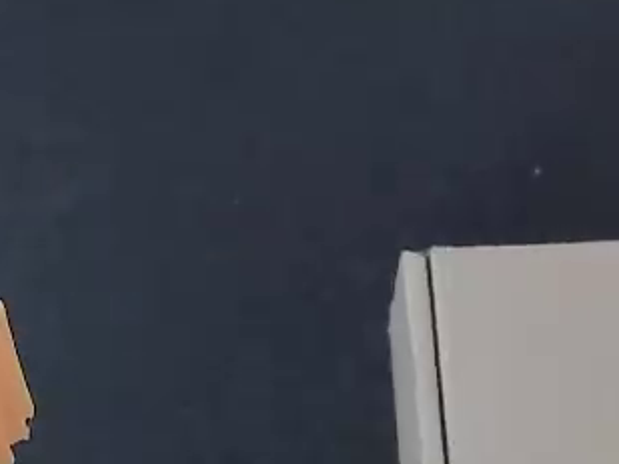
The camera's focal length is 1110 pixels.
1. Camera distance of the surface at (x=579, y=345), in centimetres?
approximately 28.4 centimetres
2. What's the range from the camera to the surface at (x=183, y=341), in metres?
approximately 0.380 metres
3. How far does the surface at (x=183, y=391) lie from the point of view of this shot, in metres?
approximately 0.374 metres
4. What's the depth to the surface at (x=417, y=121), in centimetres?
approximately 40.9 centimetres
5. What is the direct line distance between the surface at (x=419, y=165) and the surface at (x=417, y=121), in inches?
approximately 0.7 inches
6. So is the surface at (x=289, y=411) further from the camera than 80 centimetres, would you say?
no
